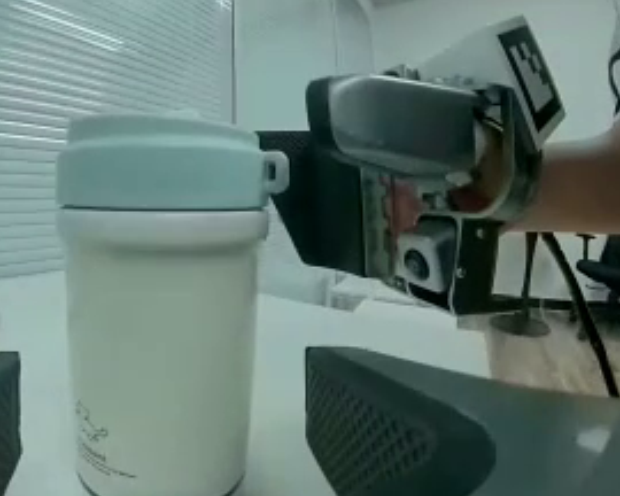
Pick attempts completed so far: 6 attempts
- In this image, which is closer: the spot at pixel <161, 40> or the spot at pixel <414, 134>?
- the spot at pixel <414, 134>
- Range to the bottle @ <150, 363>?
- That's 4.4 inches.
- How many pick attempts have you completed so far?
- 6 attempts
- How far from the camera would you say the spot at pixel <476, 138> is?
- Approximately 5.7 inches.
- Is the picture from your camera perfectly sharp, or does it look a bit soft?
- It looks a bit soft, with fine details slightly blurred.
- Say whether the spot at pixel <74, 109> is located less than 9 inches from the camera that shot this. (Y/N)
- N
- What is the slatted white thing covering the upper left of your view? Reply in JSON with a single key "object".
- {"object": "window blinds"}
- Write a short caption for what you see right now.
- Insulated bottle between gripper jaws
